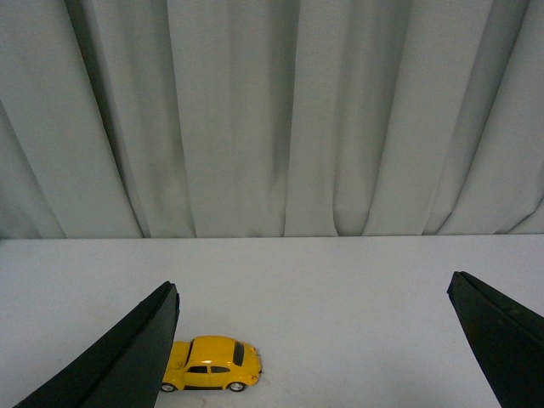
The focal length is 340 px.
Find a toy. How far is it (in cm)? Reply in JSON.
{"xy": [212, 361], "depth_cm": 32.6}
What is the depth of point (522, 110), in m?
0.416
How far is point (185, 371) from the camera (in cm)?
32.7
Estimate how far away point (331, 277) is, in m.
0.492
